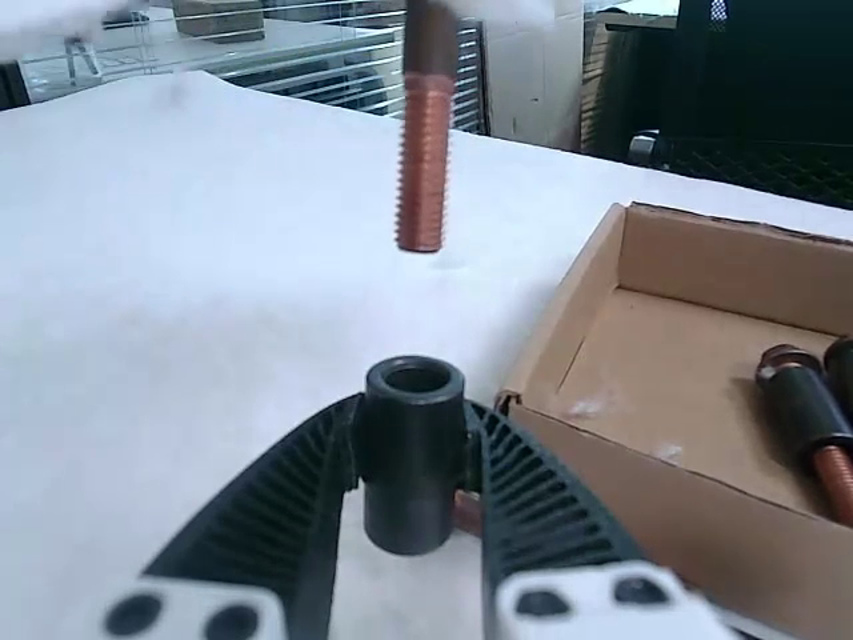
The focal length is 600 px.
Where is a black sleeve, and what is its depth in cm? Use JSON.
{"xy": [411, 460], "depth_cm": 11.4}
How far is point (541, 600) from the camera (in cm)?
7.5
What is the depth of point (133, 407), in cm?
21.0
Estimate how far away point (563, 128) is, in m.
1.25
